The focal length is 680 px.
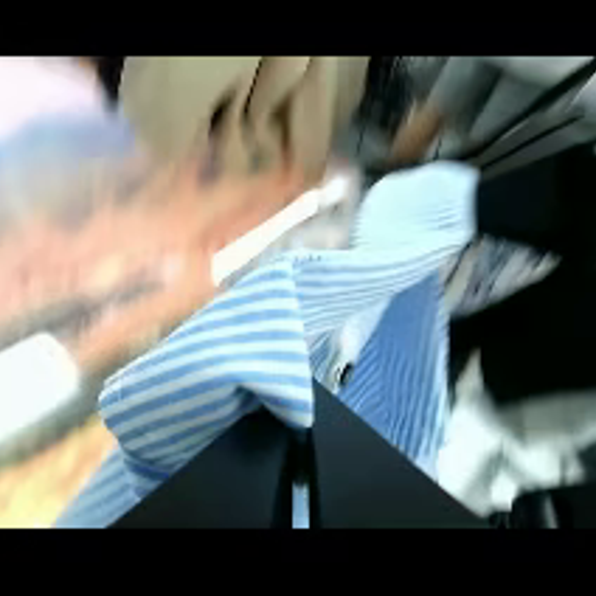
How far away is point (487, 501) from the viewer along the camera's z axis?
83.6 cm

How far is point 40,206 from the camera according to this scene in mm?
849

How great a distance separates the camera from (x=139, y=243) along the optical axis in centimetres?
88.1

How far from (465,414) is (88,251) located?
21.18 inches

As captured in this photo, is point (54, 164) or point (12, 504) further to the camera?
point (54, 164)

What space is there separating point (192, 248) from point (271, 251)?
4.74 inches

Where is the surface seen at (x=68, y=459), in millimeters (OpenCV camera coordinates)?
(-223, 158, 651)

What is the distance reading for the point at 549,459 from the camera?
36.11 inches

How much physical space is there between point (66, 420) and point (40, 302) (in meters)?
0.151

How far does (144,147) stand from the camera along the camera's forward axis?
3.264ft

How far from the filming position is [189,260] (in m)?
0.899

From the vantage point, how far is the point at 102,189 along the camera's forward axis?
0.914m

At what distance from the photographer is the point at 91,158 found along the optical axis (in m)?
0.929

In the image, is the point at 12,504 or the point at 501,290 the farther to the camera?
the point at 501,290

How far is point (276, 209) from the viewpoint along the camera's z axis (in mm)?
1052

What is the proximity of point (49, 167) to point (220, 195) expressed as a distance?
0.250 metres

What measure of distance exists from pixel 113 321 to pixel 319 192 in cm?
46.7

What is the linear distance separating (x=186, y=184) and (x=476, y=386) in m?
0.508

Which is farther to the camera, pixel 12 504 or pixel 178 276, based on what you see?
pixel 178 276

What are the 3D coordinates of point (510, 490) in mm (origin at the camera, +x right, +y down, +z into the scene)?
(269, 245, 862)

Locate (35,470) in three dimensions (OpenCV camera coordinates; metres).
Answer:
(-0.248, 0.163, 0.630)
